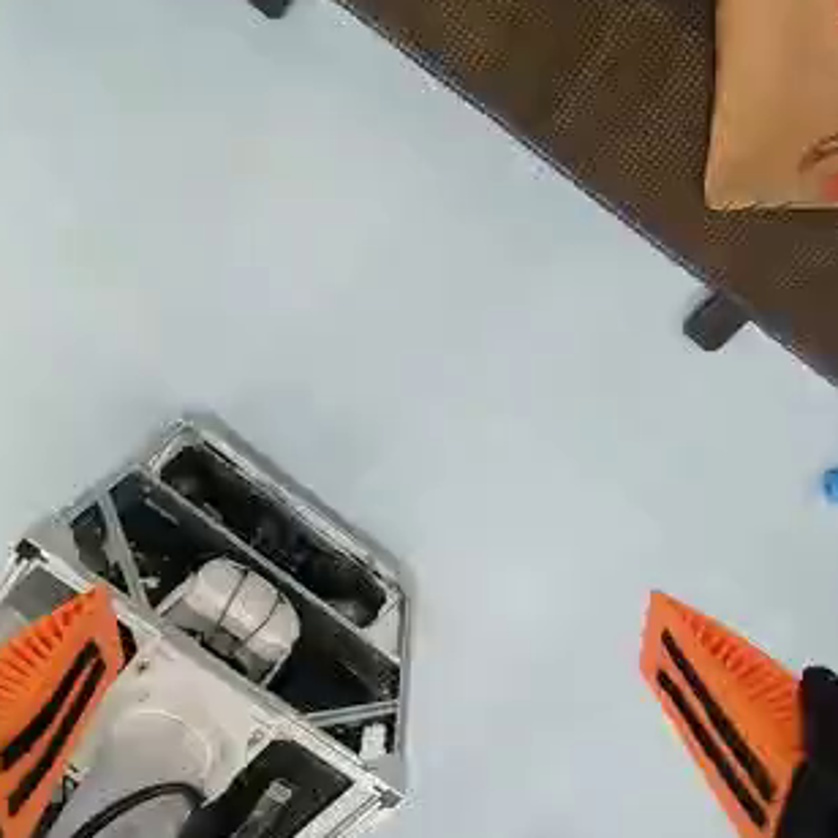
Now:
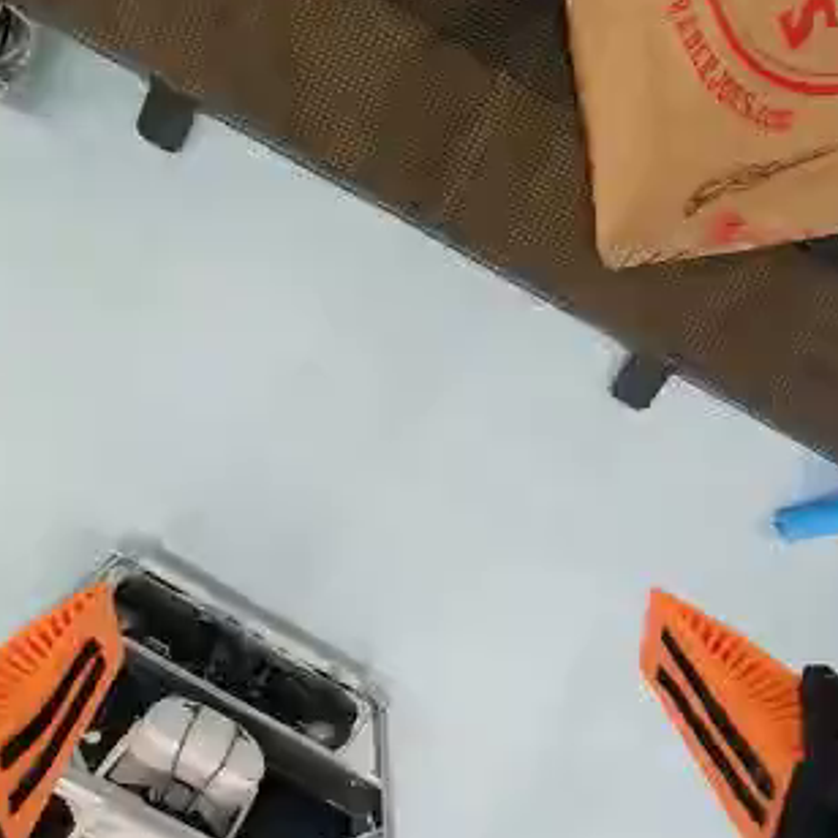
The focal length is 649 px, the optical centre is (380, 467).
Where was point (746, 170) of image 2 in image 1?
out of view
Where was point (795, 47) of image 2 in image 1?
out of view
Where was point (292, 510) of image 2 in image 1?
[348, 404]
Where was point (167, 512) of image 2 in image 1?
[230, 390]
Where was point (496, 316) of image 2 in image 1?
[580, 235]
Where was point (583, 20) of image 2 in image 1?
out of view
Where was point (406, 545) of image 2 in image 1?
[453, 453]
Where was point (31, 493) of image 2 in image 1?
[105, 355]
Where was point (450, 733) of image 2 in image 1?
[467, 631]
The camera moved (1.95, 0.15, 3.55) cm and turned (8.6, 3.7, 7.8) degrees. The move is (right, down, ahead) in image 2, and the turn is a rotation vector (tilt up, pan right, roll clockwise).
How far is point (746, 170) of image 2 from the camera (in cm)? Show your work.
Same point in image 1: out of view, so can't triangulate
Depth ≈ 35.0 cm
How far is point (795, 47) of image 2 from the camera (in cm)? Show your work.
Same point in image 1: out of view, so can't triangulate
Depth ≈ 32.4 cm
